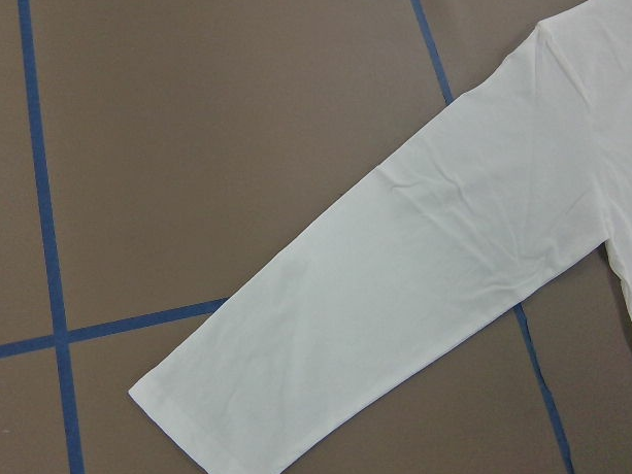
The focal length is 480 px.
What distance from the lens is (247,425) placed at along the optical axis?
1.273ft

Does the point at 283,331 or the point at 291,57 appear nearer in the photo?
the point at 283,331

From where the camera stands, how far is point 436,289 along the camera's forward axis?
0.449m

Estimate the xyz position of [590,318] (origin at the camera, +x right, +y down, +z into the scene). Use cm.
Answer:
(26.8, 8.0, 47.0)

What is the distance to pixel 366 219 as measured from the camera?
0.455 metres

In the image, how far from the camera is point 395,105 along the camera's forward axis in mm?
497

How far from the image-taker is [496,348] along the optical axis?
445 mm

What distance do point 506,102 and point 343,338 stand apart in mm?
313

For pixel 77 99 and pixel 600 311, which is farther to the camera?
pixel 600 311

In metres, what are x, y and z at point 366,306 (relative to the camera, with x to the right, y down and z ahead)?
(0.046, 0.063, 0.432)

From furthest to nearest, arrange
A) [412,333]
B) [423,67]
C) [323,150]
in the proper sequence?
[423,67]
[323,150]
[412,333]

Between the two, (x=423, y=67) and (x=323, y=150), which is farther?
(x=423, y=67)

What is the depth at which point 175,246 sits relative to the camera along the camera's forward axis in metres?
0.417

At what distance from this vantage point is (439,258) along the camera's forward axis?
0.458 meters

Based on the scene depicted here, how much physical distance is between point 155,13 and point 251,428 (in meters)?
0.401

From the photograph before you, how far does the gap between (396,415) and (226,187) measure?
0.828 feet

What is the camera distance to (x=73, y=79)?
1.449 feet

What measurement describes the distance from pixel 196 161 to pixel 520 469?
1.307 ft

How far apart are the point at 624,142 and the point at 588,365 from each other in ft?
0.838

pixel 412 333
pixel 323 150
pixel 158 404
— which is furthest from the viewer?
pixel 323 150

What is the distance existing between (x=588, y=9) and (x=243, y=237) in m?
0.507

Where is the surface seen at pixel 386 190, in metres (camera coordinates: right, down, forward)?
(0.068, -0.046, 0.466)

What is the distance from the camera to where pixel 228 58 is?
476 mm
